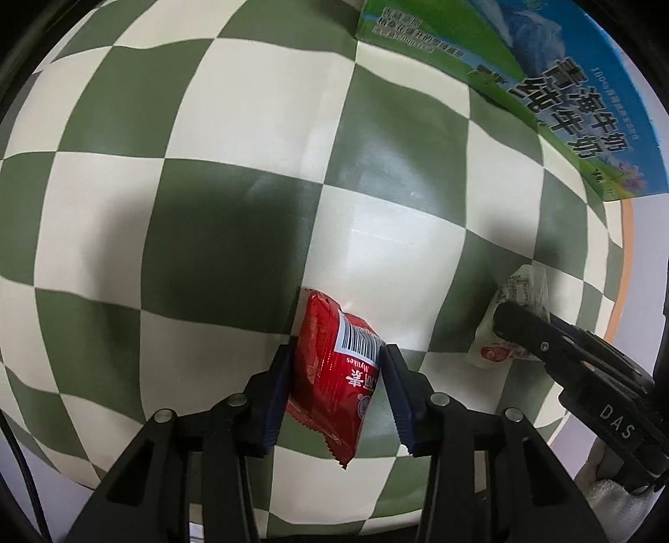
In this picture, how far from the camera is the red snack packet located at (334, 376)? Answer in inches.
3.8 inches.

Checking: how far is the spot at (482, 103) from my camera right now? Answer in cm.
11.9 centimeters.

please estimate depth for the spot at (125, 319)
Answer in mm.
95 millimeters.

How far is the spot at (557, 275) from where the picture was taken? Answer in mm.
143 millimeters.

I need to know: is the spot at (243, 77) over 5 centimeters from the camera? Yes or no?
Yes.

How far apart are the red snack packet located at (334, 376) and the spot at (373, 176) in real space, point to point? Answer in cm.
9.0 centimeters.

